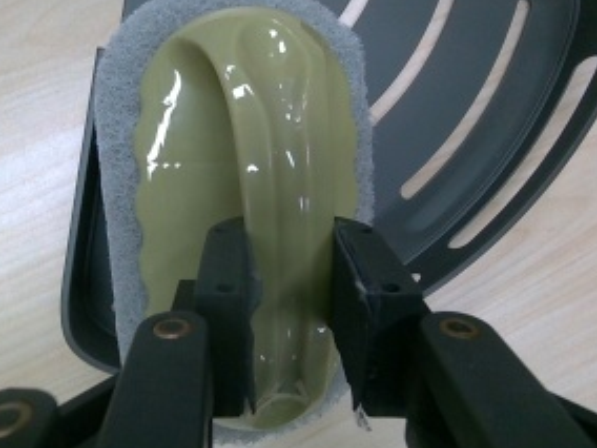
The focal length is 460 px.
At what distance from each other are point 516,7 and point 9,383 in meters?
0.308

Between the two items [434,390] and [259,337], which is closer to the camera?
[434,390]

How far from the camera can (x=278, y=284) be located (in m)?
0.099

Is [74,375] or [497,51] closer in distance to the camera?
[74,375]

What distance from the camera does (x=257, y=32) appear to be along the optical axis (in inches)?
3.83

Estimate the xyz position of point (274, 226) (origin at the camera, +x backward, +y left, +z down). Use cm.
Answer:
(-9.6, 0.5, 0.0)

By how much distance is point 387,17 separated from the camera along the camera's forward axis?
0.748 ft

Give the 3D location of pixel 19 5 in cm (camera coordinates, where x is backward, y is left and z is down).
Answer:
(-18.5, 12.1, -9.5)

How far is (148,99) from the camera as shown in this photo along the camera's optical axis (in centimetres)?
10.5

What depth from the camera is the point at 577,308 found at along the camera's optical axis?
0.884ft

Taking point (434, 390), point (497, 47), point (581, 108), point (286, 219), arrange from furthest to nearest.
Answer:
point (497, 47)
point (581, 108)
point (286, 219)
point (434, 390)

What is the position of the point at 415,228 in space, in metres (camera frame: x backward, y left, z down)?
(-0.239, -0.058, 0.002)

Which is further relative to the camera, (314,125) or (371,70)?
(371,70)

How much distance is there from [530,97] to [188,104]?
208mm

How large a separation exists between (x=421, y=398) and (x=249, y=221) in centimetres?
4.6

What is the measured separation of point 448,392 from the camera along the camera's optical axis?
0.209 feet

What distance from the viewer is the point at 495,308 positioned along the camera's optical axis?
257 millimetres

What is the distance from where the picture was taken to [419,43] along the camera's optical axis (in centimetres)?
23.3

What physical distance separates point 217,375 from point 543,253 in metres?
0.235

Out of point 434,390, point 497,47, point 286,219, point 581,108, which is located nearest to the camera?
point 434,390

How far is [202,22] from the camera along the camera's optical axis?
99 mm

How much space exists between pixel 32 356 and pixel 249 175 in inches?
6.63

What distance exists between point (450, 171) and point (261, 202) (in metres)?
0.171
